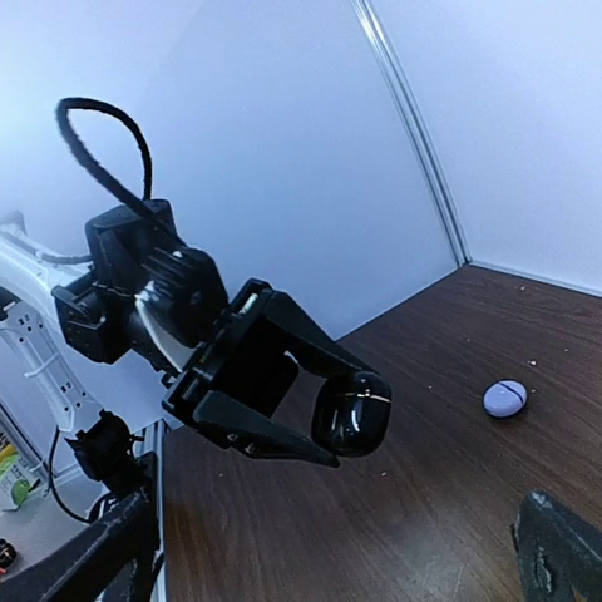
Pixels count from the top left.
With the gripper as reference, the small pale lilac round case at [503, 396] sits to the right.
The small pale lilac round case lies ahead of the gripper tips, along the gripper axis, by 30 centimeters.
